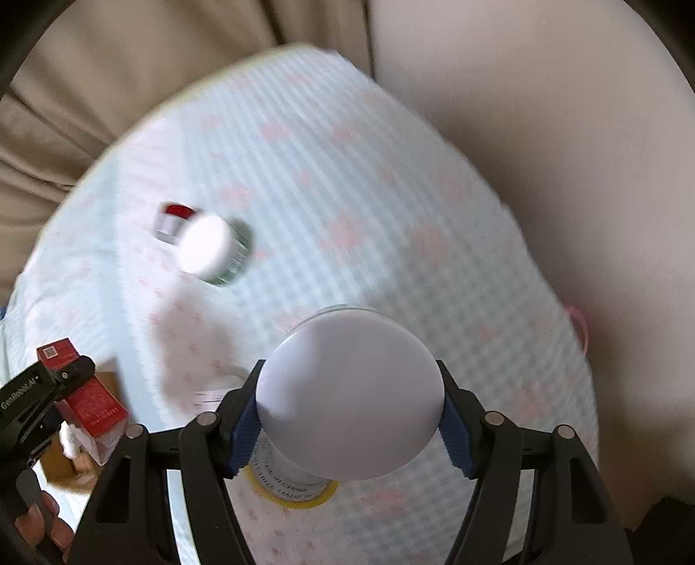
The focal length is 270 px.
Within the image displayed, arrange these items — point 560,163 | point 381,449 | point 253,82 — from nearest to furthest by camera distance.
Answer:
point 381,449
point 560,163
point 253,82

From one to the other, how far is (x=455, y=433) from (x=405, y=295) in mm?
196

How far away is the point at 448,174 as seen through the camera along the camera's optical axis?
29.3cm

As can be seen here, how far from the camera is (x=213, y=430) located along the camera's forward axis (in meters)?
0.07

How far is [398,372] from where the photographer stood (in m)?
0.09

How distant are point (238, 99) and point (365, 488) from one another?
61.3cm

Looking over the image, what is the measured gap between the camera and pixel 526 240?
15.61 inches

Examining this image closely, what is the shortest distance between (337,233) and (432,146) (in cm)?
18.1

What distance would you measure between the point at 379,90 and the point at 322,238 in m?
0.29

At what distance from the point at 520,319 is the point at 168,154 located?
593 millimetres

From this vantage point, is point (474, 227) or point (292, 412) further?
point (474, 227)

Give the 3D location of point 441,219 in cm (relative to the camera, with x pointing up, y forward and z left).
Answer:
(8.3, 28.0, -10.3)

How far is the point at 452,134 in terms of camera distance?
17.18 inches

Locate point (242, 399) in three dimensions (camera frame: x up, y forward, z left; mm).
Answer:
(-37, 83, 37)

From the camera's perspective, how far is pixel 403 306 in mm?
263

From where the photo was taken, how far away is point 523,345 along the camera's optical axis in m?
0.24

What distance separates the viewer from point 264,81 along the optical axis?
37.1 cm

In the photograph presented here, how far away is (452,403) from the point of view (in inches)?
3.22

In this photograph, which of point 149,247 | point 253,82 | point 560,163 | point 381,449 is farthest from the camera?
point 253,82

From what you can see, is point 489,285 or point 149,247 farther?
point 149,247

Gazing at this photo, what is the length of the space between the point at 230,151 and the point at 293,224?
0.601ft

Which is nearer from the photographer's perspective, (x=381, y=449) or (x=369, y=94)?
(x=381, y=449)

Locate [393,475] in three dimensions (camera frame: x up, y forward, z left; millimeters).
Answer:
(-183, 219, -44)
